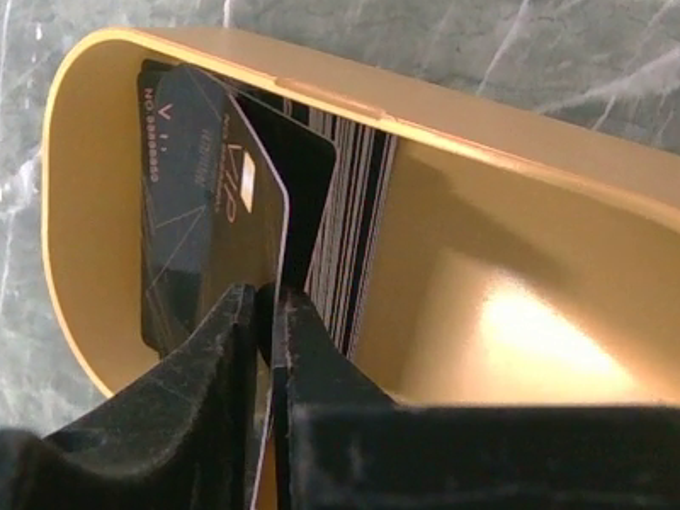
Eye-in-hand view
Measured from the camera, the closer of the point at x=475, y=383 and the point at x=70, y=463 is the point at x=70, y=463.
Measured from the camera, the closer of the point at x=679, y=191 and the point at x=359, y=60 is the point at x=679, y=191.
Measured from the camera, the closer of the point at x=398, y=345 and the point at x=281, y=344 is the point at x=281, y=344.
Seen from the camera, the point at x=70, y=140 lies at a depth of 19.4 centimeters.
The point at x=281, y=344 and the point at x=398, y=345 are 8.3 centimeters apart.
